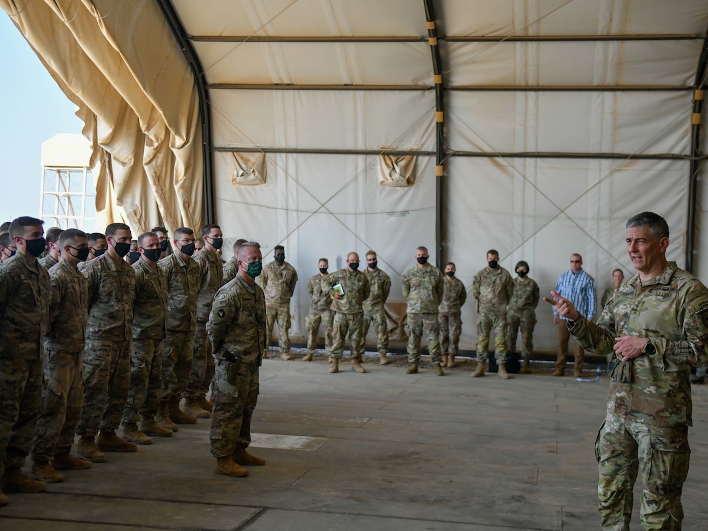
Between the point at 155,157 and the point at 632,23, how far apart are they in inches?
283

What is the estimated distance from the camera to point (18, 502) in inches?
170

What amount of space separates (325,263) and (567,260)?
373cm

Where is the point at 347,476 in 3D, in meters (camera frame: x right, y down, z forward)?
(-0.05, 1.50, 5.04)

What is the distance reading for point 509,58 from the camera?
34.0 ft

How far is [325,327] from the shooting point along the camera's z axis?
37.1 ft

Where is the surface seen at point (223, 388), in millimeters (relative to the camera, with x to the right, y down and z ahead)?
(-907, 851, 4912)

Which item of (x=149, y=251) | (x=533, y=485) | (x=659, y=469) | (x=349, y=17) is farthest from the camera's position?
(x=349, y=17)

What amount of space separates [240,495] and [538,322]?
24.2 ft

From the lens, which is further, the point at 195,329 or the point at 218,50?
the point at 218,50

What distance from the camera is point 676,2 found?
9.23 meters

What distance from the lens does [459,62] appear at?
418 inches

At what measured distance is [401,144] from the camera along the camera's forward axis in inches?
443

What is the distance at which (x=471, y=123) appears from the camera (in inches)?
431

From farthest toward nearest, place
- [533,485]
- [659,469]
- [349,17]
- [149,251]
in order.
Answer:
[349,17]
[149,251]
[533,485]
[659,469]

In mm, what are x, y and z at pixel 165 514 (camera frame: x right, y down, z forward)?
(-1100, 1458, 4148)

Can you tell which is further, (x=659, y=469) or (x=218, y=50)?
(x=218, y=50)

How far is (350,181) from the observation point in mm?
11447

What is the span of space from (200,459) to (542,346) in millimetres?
6976

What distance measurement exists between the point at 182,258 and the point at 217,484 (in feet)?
8.50

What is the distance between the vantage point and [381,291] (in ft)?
35.9

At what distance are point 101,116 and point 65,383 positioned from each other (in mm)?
6025

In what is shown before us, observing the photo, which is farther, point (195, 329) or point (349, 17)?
point (349, 17)
